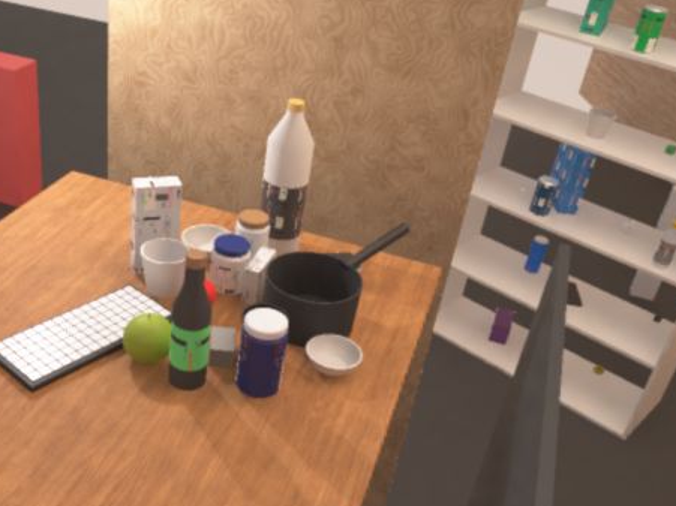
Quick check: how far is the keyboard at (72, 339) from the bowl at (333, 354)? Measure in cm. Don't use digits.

forty-three centimetres

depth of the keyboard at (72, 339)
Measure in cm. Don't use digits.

one hundred twenty-eight centimetres

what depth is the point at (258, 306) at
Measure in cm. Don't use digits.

one hundred thirty-three centimetres

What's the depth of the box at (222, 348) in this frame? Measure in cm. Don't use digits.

one hundred twenty-nine centimetres

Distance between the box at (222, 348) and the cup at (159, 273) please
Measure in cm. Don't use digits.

twenty-one centimetres

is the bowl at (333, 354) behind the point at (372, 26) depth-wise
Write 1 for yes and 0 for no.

0

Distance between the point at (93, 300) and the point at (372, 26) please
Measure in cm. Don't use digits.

eighty-one centimetres

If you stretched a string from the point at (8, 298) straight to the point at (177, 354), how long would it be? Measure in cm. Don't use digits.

thirty-eight centimetres

